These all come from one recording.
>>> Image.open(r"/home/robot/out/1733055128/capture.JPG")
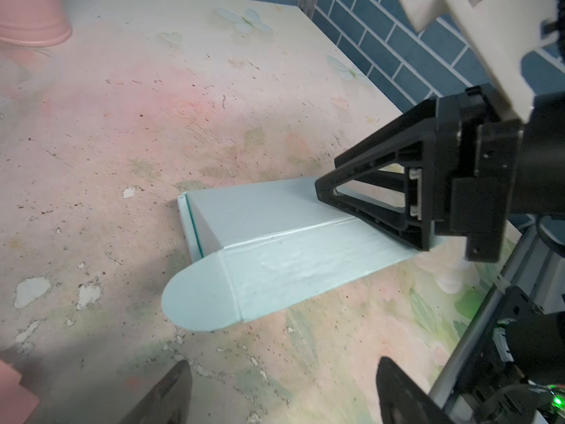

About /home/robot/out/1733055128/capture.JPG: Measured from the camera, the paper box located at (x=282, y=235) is 0.139 m away.
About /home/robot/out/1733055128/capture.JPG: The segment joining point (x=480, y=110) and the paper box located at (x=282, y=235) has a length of 0.115 m.
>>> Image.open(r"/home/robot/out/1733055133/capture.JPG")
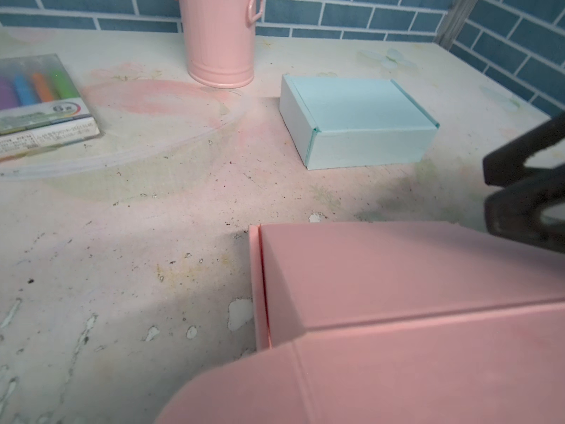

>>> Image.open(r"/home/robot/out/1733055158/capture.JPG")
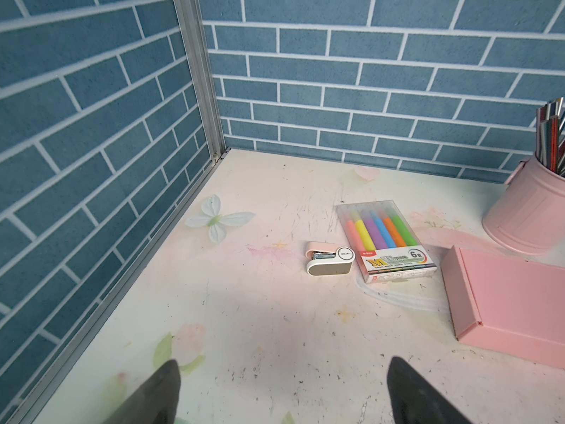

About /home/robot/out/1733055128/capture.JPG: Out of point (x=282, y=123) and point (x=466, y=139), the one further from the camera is point (x=282, y=123).
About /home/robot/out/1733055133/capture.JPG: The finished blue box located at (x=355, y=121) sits 0.249 m from the camera.
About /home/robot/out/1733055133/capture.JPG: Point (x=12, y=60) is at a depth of 0.269 m.
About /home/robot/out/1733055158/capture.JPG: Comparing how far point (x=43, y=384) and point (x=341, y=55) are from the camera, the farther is point (x=341, y=55).
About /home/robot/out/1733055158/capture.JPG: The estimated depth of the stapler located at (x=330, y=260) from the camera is 0.322 m.
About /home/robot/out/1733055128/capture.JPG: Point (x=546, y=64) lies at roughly 0.407 m from the camera.
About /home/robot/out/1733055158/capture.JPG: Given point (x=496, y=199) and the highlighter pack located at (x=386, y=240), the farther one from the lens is point (x=496, y=199).
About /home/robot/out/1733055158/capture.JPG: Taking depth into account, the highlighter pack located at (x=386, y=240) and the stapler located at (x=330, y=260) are 0.105 m apart.
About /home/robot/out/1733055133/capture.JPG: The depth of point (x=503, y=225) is 0.089 m.
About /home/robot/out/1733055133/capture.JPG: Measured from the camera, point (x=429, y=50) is 0.590 m away.
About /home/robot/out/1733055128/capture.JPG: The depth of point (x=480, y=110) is 0.119 m.
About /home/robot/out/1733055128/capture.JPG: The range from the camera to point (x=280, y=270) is 0.126 m.
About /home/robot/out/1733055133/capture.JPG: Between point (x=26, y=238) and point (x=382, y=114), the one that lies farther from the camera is point (x=382, y=114).
